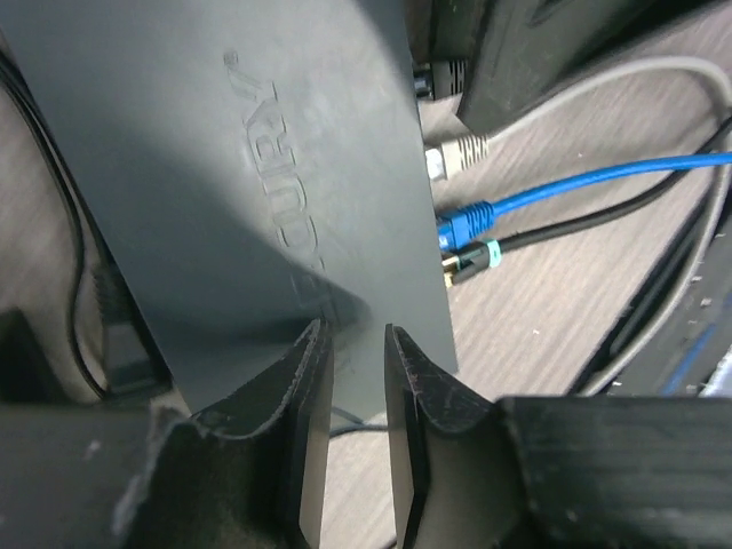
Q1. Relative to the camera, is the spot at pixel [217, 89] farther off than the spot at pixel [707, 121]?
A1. no

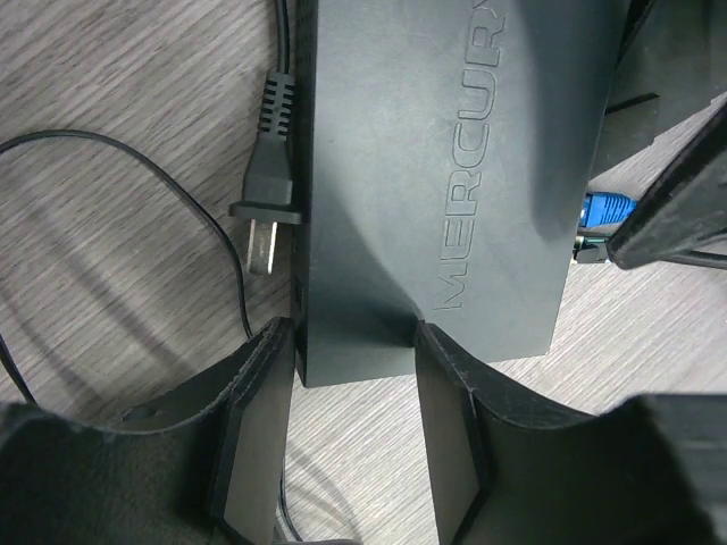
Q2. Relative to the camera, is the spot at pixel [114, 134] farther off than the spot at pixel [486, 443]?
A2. yes

